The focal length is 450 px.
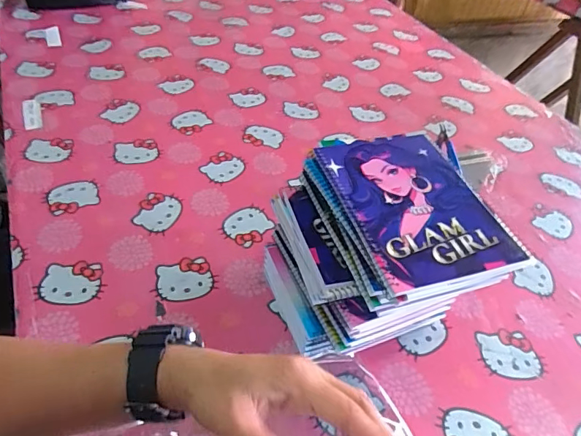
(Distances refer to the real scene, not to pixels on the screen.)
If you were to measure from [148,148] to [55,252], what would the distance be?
278mm

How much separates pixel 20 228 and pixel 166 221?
0.22m

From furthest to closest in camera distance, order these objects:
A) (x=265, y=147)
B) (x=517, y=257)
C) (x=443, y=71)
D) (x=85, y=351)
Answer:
(x=443, y=71) > (x=265, y=147) > (x=517, y=257) > (x=85, y=351)

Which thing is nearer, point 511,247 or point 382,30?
point 511,247

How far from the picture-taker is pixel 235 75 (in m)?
1.10

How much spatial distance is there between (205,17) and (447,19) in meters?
1.74

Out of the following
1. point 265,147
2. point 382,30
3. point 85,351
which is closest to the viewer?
point 85,351

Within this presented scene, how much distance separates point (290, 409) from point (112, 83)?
0.94 metres

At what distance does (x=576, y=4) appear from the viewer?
1935 millimetres

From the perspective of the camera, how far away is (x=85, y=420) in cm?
29.9

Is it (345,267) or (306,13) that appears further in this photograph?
(306,13)

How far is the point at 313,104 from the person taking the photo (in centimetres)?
102.5

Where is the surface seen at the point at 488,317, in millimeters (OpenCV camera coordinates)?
(285, 143, 657)

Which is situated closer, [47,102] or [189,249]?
[189,249]

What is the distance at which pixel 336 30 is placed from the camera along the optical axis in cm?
135.7

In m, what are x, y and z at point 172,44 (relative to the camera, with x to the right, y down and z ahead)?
(-0.312, -0.457, 1.188)

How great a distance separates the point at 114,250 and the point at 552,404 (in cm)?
62.4

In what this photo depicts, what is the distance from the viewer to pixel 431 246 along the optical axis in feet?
1.41

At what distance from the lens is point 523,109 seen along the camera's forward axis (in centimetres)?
113.4

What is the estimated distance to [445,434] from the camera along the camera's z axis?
532 millimetres

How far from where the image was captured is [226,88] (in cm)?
105.6

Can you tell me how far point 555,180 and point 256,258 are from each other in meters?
0.65

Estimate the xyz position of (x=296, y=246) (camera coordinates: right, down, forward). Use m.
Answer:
(0.007, 0.032, 0.522)
